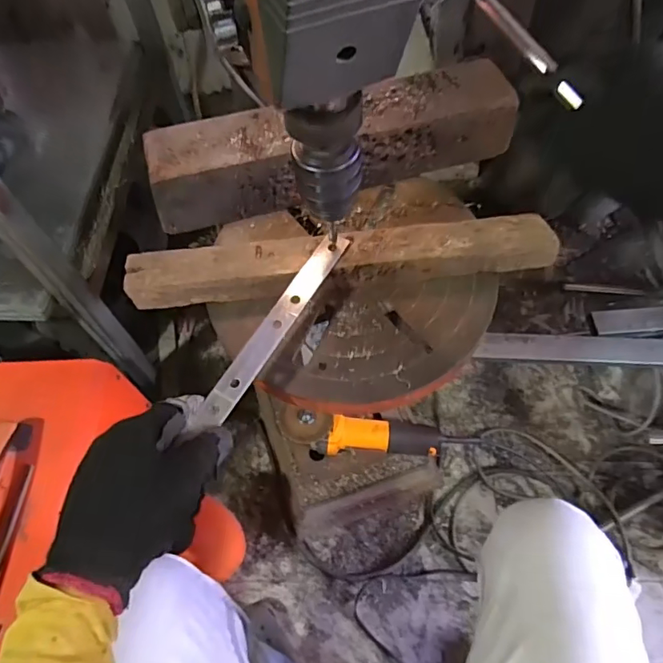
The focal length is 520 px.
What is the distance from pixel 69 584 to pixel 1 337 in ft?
3.788

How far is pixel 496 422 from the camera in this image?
3.590ft

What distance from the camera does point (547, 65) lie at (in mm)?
326

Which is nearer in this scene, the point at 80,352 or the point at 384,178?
the point at 384,178

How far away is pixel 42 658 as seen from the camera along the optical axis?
0.294m

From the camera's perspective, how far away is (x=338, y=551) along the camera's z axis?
0.984 metres

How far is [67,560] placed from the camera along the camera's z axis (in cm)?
33.4

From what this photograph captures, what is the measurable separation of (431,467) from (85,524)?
0.723m

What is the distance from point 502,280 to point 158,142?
971 mm

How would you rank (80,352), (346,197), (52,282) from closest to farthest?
1. (346,197)
2. (52,282)
3. (80,352)

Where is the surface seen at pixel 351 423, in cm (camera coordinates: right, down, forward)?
(3.6, 16.4, 91.9)

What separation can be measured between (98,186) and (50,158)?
0.647ft

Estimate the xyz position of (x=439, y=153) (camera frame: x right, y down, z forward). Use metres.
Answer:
(0.127, -0.209, 0.607)

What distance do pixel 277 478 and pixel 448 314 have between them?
0.649 m

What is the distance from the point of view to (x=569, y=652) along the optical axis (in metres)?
0.453

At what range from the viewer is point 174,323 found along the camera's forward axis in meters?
1.260

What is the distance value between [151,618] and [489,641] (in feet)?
1.049

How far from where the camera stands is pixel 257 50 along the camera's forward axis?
0.324 m

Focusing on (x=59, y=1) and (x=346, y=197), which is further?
(x=59, y=1)

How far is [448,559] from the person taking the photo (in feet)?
3.157

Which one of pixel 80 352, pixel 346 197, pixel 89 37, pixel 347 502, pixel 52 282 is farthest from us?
pixel 89 37

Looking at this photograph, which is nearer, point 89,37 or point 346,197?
point 346,197

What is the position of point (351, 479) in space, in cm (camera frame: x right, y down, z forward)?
(3.7, 27.0, 94.5)
